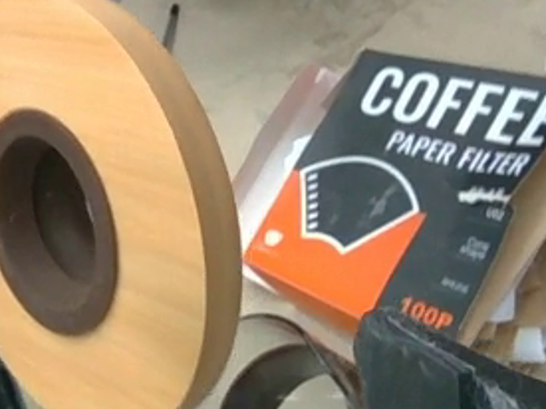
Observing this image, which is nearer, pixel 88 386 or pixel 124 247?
pixel 124 247

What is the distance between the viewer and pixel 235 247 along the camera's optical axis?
19.3 centimetres

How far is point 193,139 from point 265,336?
0.185m

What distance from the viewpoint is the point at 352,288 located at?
1.268 feet

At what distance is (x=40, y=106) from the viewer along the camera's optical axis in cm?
21.3

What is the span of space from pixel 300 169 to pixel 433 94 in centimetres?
7.3

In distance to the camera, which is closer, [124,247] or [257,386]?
[124,247]

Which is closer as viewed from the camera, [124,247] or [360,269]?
[124,247]

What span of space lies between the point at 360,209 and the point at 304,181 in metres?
0.039

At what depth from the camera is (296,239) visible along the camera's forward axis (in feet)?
1.370

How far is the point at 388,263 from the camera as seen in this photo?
0.384 m

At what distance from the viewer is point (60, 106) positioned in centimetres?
20.8

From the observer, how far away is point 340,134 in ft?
1.425

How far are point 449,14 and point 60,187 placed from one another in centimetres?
32.7

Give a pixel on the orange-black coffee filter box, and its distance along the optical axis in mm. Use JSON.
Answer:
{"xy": [421, 185], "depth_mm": 394}

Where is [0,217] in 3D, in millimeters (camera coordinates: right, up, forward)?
(-78, -4, 239)

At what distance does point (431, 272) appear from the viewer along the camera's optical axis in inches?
14.62

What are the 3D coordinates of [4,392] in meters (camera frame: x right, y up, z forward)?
(-0.182, -0.128, 0.570)
